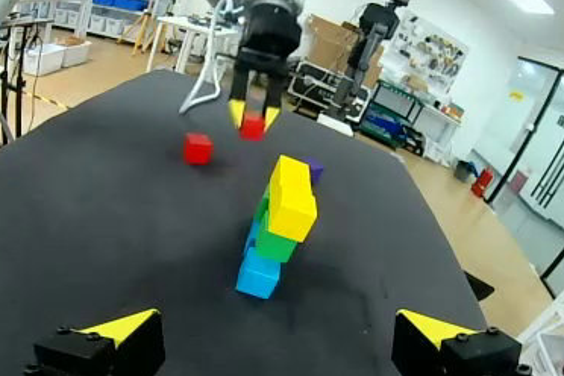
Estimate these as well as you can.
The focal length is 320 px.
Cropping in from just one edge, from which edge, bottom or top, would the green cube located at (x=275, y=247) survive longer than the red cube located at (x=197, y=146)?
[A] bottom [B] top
B

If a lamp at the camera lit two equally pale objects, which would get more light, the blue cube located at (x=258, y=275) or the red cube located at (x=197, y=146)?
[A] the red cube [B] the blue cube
B

